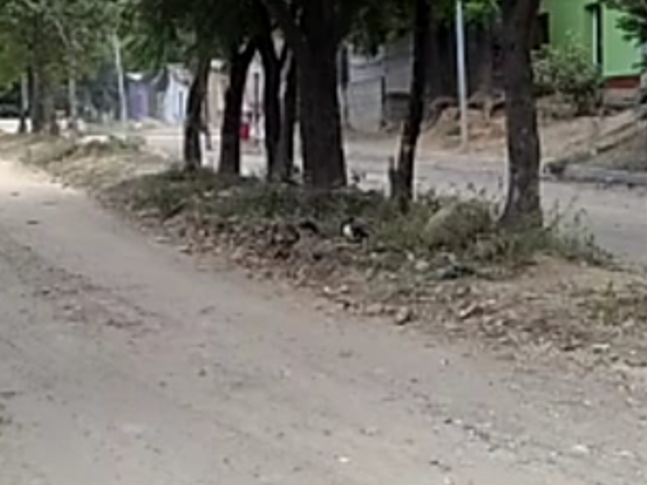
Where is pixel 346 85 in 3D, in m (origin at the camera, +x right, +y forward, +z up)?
(0.69, 51.19, 4.86)

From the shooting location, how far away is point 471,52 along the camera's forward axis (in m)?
43.4

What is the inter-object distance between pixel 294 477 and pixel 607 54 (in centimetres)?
3641

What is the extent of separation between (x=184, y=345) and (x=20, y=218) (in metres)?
11.2

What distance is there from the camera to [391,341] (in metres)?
9.94

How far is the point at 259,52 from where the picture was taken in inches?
898

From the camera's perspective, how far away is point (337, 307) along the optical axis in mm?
11595

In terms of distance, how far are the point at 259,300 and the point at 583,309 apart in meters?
2.93

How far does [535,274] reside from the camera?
11642 mm

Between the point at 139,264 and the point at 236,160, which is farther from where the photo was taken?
the point at 236,160

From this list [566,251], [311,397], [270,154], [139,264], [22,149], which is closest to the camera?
[311,397]

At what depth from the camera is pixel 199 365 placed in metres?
9.34

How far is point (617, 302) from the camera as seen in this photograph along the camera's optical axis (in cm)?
992

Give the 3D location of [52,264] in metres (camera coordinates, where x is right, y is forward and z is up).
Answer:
(-2.48, 15.14, -0.20)

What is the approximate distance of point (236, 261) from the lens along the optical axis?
1483 centimetres

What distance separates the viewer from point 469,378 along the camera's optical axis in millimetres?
8614

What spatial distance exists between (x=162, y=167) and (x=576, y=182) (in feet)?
24.3

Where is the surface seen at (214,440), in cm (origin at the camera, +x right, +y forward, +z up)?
(-48, 731, -88)

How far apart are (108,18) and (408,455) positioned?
117 feet

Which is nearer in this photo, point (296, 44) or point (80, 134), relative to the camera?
point (296, 44)

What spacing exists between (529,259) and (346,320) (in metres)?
1.83

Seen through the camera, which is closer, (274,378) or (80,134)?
(274,378)

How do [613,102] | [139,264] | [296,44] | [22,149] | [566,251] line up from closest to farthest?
[566,251] → [139,264] → [296,44] → [613,102] → [22,149]
